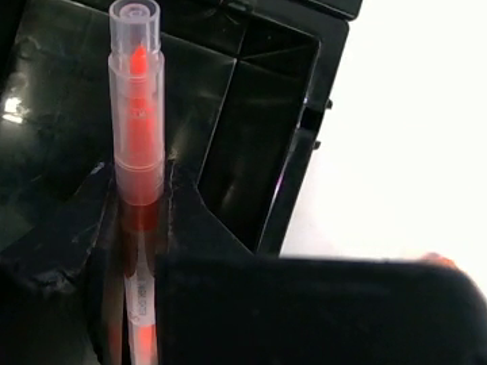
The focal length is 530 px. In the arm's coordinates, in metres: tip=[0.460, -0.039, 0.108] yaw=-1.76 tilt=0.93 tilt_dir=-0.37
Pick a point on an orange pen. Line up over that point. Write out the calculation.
Orange pen: pixel (135, 64)
Spot straight below the gripper: (109, 156)
Offset right in the picture ≈ -0.012 m (as if seen from straight overhead; perspective puts the point's pixel right of the landing spot)
Offset up in the picture ≈ 0.024 m
Picture right, in the arm's axes = (cos(yaw), sin(yaw)) = (cos(-1.76), sin(-1.76)) = (-0.188, -0.982)
Picture up, in the arm's axes = (-sin(yaw), cos(yaw)) = (0.982, -0.188)
Move = offset right × picture right + offset up × picture up = -0.012 × (-0.188, -0.982) + 0.024 × (0.982, -0.188) = (0.026, 0.007) m
Goal = tip + move = (0.460, -0.039) + (0.026, 0.007) = (0.486, -0.032) m
Length of the move = √(0.026² + 0.007²) = 0.027 m
Lined up to begin with (within 0.02 m)? 0.027 ≥ 0.02, so no
